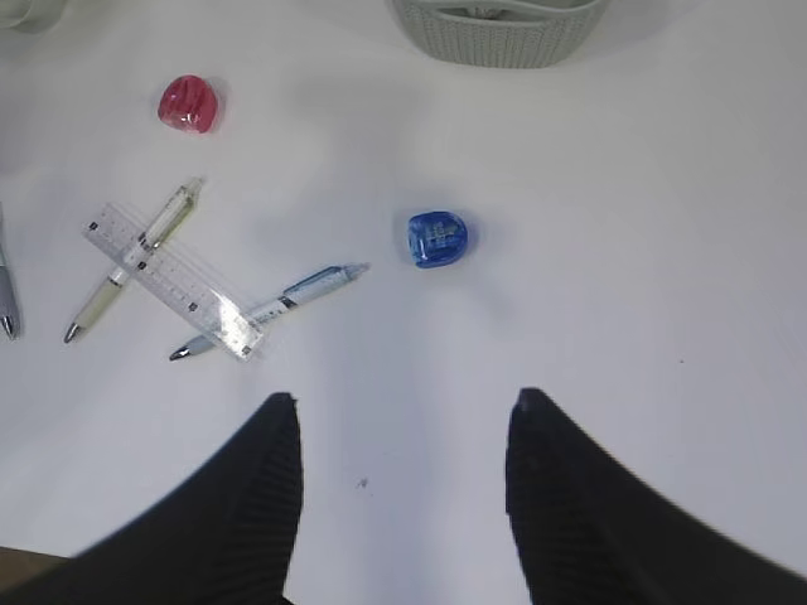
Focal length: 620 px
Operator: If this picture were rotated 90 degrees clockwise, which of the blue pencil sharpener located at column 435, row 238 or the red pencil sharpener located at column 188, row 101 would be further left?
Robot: the blue pencil sharpener
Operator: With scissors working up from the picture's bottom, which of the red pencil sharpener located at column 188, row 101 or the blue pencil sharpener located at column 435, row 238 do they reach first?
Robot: the blue pencil sharpener
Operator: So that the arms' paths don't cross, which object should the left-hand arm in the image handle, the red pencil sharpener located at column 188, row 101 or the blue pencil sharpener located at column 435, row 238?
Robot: the red pencil sharpener
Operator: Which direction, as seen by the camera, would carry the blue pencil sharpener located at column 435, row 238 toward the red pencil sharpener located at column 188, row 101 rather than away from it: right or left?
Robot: left
